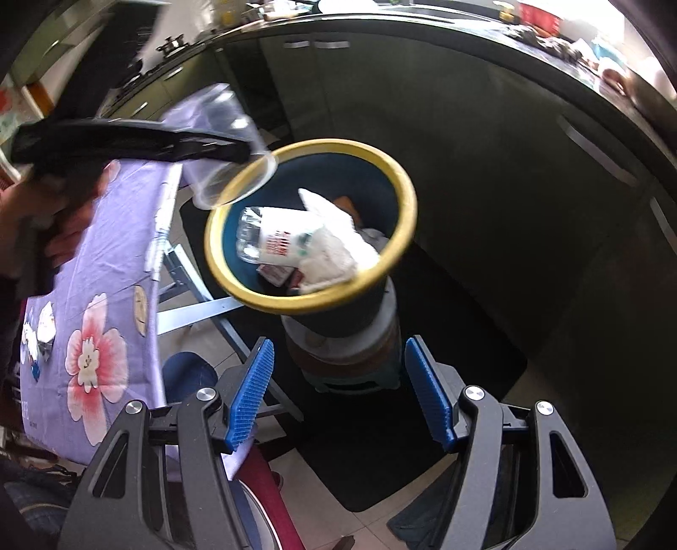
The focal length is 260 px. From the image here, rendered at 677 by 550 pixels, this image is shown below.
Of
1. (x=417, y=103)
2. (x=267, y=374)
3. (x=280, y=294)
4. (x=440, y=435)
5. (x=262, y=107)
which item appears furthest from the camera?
(x=262, y=107)

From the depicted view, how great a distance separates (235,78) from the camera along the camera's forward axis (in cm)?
117.1

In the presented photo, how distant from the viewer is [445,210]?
2.024ft

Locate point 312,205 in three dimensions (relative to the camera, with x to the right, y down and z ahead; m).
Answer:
(-0.022, -0.072, 0.248)

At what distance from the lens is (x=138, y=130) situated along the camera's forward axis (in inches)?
3.39

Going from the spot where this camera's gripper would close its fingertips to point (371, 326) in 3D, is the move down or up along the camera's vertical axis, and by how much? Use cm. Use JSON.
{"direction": "down", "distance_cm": 4.7}

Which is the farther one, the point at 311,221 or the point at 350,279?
the point at 311,221

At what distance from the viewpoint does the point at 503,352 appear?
0.715m

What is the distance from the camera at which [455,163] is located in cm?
47.1

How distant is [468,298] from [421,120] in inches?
23.81

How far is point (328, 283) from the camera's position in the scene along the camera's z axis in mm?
224

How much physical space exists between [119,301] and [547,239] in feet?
2.164

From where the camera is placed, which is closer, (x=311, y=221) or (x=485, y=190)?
(x=311, y=221)

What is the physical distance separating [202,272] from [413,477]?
3.993ft

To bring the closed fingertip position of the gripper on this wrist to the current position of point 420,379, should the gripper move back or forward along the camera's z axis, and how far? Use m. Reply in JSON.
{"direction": "back", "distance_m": 0.036}

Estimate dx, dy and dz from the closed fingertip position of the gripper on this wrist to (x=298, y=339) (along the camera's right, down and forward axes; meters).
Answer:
(-0.071, 0.075, 0.342)

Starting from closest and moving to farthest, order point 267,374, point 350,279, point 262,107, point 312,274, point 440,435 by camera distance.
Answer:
point 440,435 < point 267,374 < point 350,279 < point 312,274 < point 262,107

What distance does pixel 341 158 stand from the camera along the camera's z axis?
1.039 ft

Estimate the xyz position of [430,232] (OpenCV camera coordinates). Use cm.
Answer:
(28.9, -14.2, 75.6)

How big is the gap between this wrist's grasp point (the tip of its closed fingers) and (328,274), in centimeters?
11.2

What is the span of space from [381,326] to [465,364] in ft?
1.566

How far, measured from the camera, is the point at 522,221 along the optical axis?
41.0cm

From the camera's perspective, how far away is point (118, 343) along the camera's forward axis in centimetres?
18.0

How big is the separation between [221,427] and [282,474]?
0.903 m

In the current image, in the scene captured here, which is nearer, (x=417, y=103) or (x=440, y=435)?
(x=440, y=435)

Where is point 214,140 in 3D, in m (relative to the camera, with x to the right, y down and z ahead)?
(-0.075, -0.086, 0.133)

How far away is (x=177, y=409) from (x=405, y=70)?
1.925 feet
